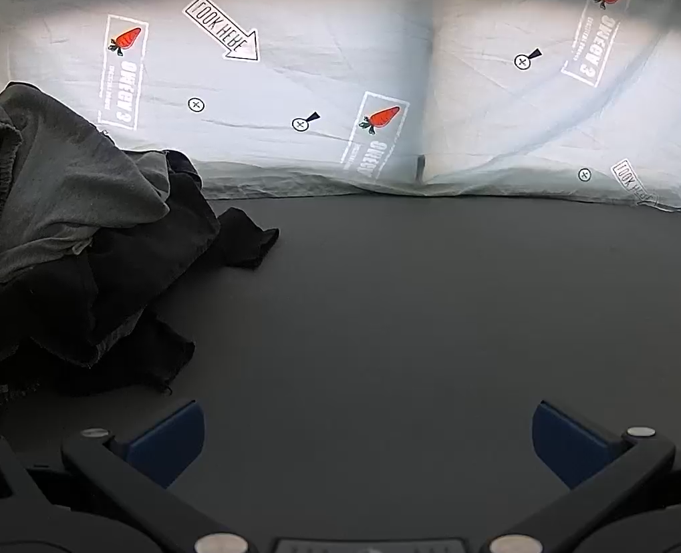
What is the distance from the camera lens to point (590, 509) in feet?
0.215

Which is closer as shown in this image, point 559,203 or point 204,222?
point 204,222

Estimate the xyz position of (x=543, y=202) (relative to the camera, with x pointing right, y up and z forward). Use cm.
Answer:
(39.9, 14.8, 92.2)

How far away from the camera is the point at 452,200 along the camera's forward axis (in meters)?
0.915

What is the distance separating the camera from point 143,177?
55.5 cm

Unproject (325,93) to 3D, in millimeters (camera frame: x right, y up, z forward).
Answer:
(-29, 311, 814)

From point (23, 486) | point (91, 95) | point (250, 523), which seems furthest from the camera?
point (91, 95)

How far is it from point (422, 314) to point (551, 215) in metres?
0.399

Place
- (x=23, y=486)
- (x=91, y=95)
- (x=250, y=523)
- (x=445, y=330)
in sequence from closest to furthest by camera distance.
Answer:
(x=23, y=486) → (x=250, y=523) → (x=445, y=330) → (x=91, y=95)

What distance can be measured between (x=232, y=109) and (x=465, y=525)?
734 mm

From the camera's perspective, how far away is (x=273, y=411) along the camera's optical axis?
530 millimetres

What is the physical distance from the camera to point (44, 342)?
470 mm

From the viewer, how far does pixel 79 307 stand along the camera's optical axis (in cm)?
46.1

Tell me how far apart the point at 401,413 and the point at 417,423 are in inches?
0.84

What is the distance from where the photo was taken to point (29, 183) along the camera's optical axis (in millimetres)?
483

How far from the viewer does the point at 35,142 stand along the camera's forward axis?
512 millimetres

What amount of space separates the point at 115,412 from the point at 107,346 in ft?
0.253

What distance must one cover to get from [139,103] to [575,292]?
79.7 centimetres

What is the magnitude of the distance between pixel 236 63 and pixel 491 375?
62.9cm

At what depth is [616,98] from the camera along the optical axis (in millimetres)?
801

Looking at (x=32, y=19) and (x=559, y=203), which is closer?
(x=32, y=19)

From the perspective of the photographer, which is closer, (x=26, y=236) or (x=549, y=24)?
(x=26, y=236)

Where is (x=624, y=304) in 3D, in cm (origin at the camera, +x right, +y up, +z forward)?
(42.5, -4.2, 66.4)
